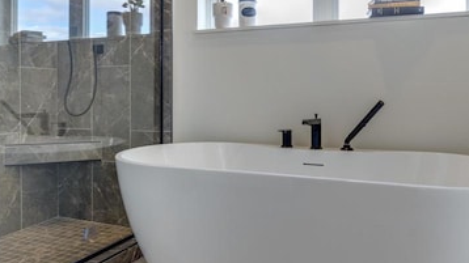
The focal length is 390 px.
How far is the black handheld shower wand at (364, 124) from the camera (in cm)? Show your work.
Opposite edges: (380, 99), (343, 150)
Real span ≈ 30.9 cm
Span in pixels = √((380 − 343)² + (150 − 99)²) = 63 px
Depth = focal length × real span / span in pixels = 390 × 30.9 / 63 = 191.3 cm
